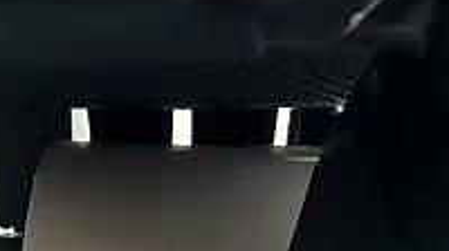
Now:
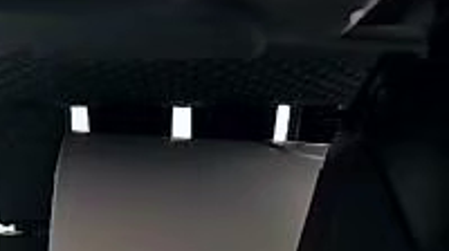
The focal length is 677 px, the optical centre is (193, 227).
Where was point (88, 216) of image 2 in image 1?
moved
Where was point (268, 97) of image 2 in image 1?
on the gripper
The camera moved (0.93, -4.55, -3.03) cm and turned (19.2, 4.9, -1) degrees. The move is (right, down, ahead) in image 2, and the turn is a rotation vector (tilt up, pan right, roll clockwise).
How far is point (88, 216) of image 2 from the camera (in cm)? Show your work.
Match in image 1: it moved, so can't triangulate
Estimated depth ≈ 9.6 cm
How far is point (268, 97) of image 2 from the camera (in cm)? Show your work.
Match in image 1: it moves with the camera, so can't triangulate
Estimated depth ≈ 10.0 cm
